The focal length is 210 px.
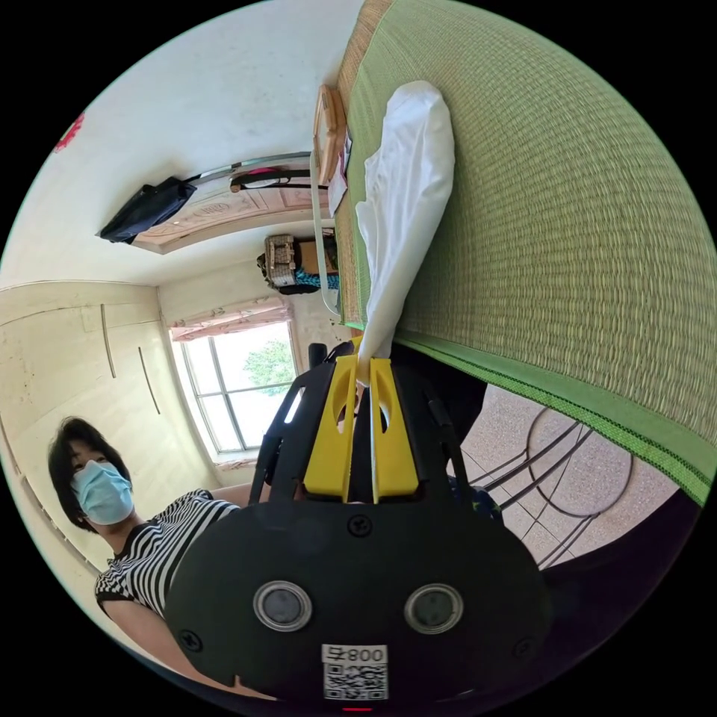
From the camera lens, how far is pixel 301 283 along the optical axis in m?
2.489

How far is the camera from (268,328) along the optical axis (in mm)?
2984

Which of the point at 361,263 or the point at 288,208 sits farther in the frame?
the point at 288,208

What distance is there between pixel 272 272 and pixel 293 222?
0.579m

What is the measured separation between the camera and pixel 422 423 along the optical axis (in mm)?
79

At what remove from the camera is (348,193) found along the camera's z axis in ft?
1.885

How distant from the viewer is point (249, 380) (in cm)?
320.6

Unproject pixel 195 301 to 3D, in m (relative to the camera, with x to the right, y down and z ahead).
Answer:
(-2.534, -0.963, 2.525)

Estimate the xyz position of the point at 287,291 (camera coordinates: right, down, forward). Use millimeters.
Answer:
(-984, -967, 2587)

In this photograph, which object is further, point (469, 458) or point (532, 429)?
point (469, 458)

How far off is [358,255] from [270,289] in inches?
103.03

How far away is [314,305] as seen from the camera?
9.516 feet

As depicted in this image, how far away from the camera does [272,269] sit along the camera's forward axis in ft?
6.615

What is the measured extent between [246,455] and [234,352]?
1.939 m

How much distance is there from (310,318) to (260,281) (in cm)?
91.7

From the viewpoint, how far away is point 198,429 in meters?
3.031

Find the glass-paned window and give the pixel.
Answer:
(240, 388)

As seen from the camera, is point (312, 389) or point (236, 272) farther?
point (236, 272)
